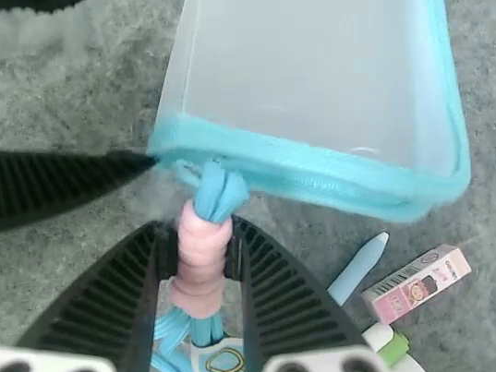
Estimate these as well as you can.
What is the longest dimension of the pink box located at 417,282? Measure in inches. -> 2.3in.
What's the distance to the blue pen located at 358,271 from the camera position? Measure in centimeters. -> Roughly 23.5cm.
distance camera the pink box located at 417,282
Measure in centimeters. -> About 22.9cm from the camera.
